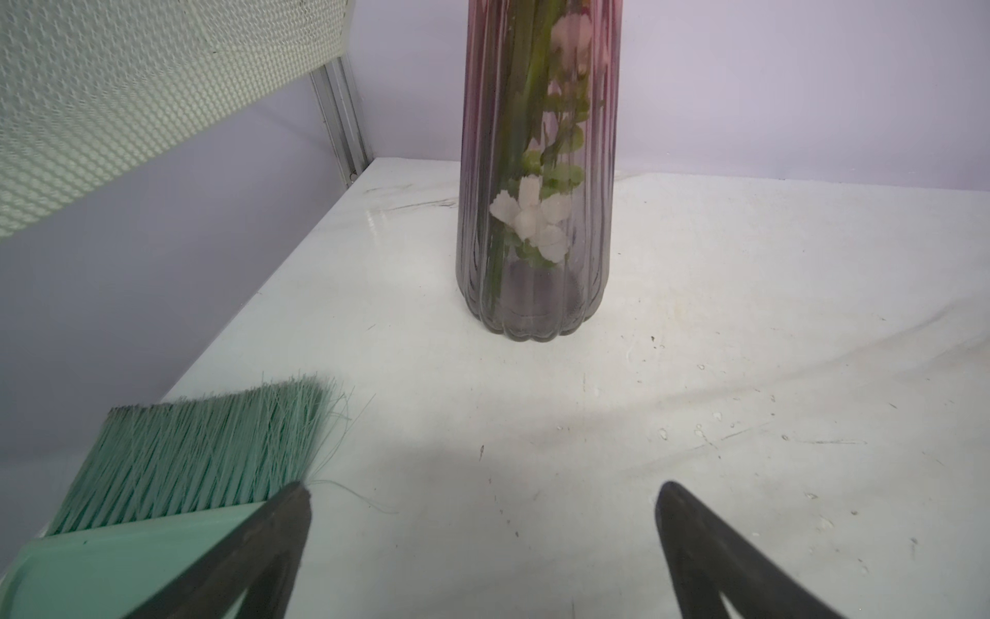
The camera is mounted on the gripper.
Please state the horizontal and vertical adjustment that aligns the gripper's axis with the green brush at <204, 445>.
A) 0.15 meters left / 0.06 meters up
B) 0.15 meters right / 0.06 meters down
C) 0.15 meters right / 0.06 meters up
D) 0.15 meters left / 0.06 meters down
D
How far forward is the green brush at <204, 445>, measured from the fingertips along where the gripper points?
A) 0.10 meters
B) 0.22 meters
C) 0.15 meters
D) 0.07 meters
D
